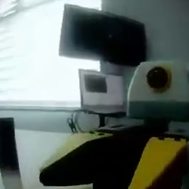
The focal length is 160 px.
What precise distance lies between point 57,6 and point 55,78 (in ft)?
2.613

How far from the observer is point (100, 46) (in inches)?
39.70

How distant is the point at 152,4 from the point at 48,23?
3.277 feet

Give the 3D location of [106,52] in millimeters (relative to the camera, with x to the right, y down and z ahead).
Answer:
(77, -276, 1025)

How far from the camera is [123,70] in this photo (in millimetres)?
1192

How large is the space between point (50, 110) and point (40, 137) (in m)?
0.676

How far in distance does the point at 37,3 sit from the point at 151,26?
1.307m

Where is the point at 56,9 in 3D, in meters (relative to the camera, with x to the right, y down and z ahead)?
(-0.409, -0.899, 1.482)

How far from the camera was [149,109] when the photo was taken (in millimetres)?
165

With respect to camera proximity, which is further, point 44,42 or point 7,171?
point 44,42

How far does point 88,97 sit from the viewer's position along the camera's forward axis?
99.4 cm

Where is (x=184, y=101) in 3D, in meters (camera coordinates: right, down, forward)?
(0.087, 0.005, 0.140)

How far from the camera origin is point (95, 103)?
3.310 ft

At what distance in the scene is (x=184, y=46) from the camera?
3.389ft

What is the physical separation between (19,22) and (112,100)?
4.834 ft

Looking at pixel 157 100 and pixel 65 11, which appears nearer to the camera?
pixel 157 100

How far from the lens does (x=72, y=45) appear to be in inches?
37.27

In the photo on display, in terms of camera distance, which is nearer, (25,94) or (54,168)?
(54,168)

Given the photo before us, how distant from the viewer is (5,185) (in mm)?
196

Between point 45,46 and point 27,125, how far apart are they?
774 millimetres

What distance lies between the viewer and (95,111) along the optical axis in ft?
3.088

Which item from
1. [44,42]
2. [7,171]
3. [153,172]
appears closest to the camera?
[153,172]

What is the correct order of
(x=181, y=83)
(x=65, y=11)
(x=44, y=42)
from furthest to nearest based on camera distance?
(x=44, y=42) > (x=65, y=11) > (x=181, y=83)
